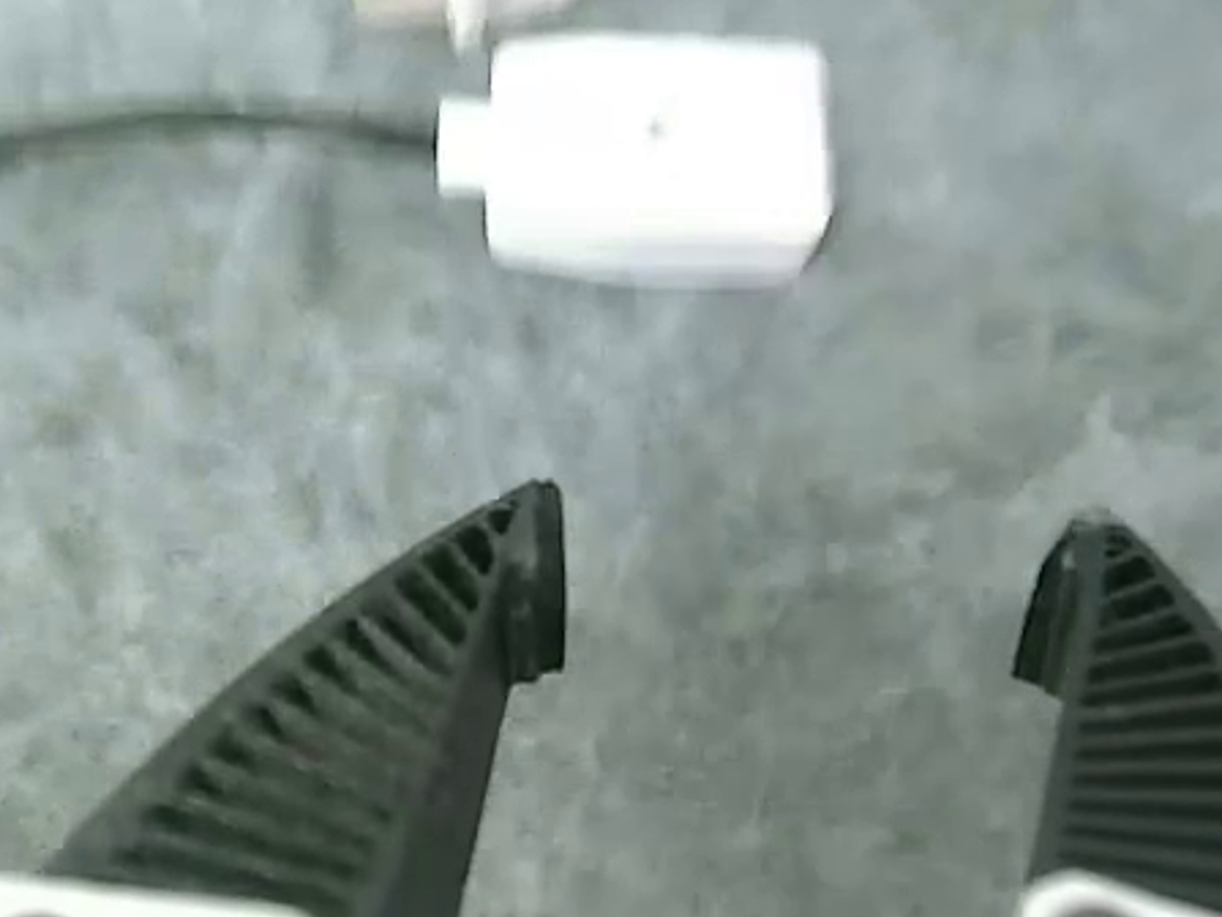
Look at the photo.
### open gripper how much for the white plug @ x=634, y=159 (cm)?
Roughly 3.7cm.

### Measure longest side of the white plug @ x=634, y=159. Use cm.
5.6cm, roughly.

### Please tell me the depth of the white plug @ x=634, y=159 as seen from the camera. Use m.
It's about 0.172m away.

